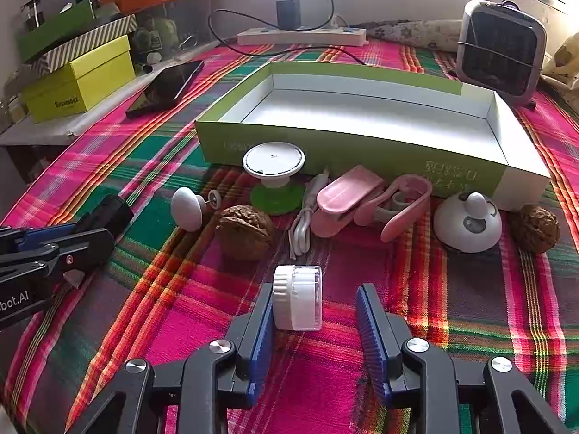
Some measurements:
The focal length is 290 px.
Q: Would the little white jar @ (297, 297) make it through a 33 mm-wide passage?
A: Yes.
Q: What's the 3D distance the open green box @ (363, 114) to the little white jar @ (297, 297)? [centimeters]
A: 19.4
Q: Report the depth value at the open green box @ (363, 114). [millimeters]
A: 243
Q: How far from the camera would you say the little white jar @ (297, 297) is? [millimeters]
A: 104
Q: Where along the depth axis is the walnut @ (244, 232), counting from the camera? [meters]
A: 0.130
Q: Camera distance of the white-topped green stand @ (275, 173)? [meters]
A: 0.142
